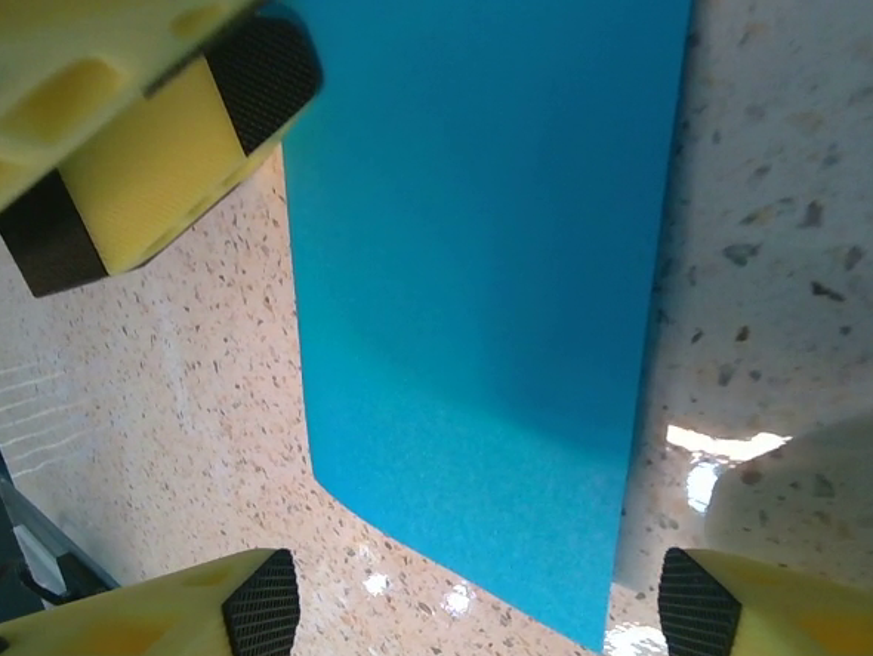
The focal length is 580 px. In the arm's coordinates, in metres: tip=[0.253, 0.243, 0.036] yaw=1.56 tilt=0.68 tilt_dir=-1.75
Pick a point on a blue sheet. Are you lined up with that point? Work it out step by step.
Blue sheet: at (475, 162)
Where the gripper would land if lowered straight down: (568, 496)
Error right in the picture: about -0.022 m
Error up in the picture: about 0.062 m
Picture right, in the arm's axes = (cos(yaw), sin(yaw)) = (cos(1.56), sin(1.56)) = (0.011, 1.000)
Picture up, in the arm's axes = (-sin(yaw), cos(yaw)) = (-1.000, 0.011)
Move = error right * picture right + error up * picture up = -0.022 * (0.011, 1.000) + 0.062 * (-1.000, 0.011) = (-0.062, -0.021) m
Target = tip + move = (0.253, 0.243) + (-0.062, -0.021) = (0.191, 0.222) m
Distance to move = sqrt((-0.062)^2 + (-0.021)^2) = 0.065 m
Lined up (within 0.02 m)? 0.065 >= 0.02, so no
